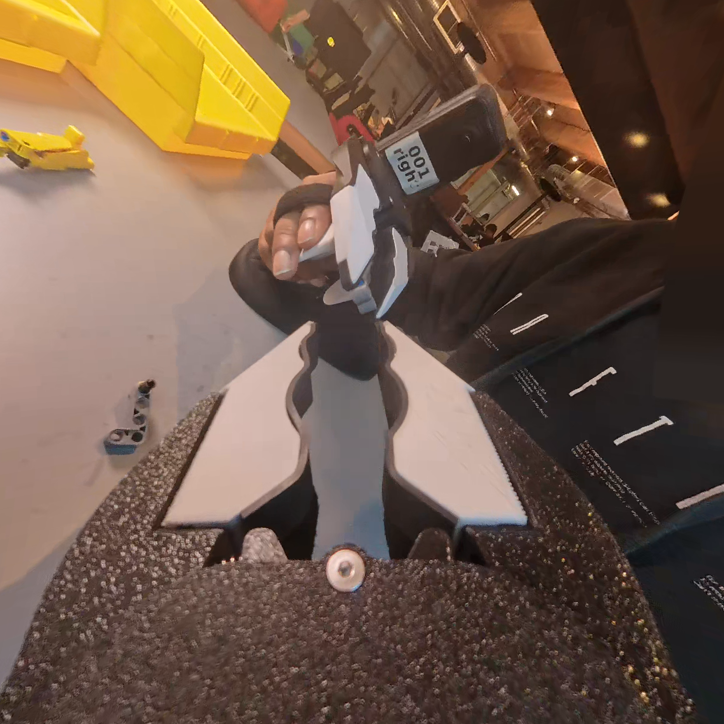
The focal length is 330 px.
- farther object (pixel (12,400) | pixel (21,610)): Pixel (12,400)
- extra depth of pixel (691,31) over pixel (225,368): 100 inches
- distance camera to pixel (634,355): 10 inches
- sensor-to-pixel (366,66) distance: 175 inches
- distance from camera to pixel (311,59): 131 inches
